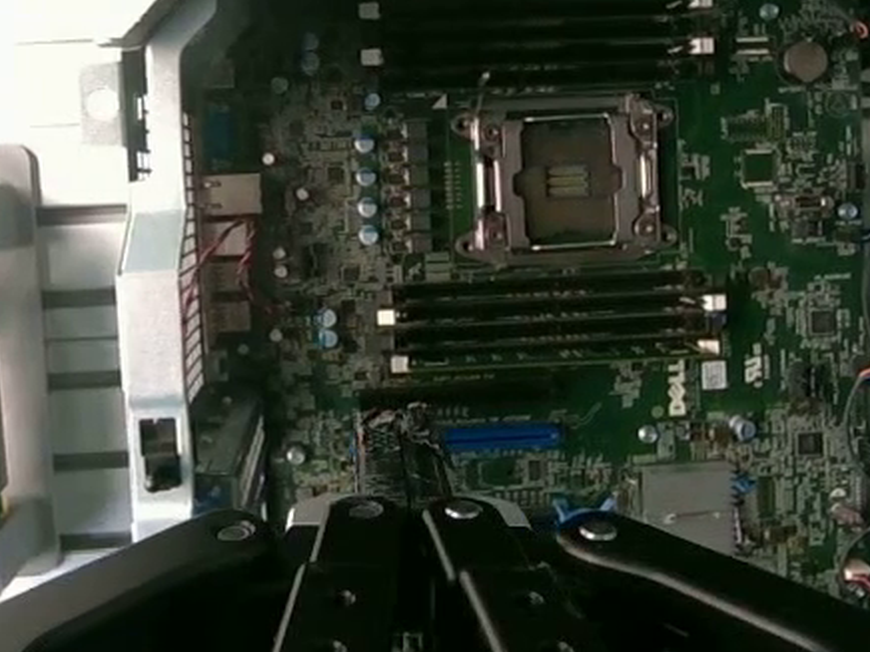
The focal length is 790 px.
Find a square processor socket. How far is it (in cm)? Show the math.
Pixel: (567, 166)
Edges: (475, 183), (657, 177)
Size in pixels = √((657 - 475)² + (183 - 177)²) = 182 px
Actual size ≈ 8.4 cm
Distance from the camera = focal length × actual size / size in pixels = 790 × 8.4 / 182 = 36.5 cm
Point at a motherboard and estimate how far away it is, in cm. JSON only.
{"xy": [531, 234], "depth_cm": 35.9}
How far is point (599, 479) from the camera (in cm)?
36.8
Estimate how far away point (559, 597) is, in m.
0.09
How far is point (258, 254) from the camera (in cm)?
35.4
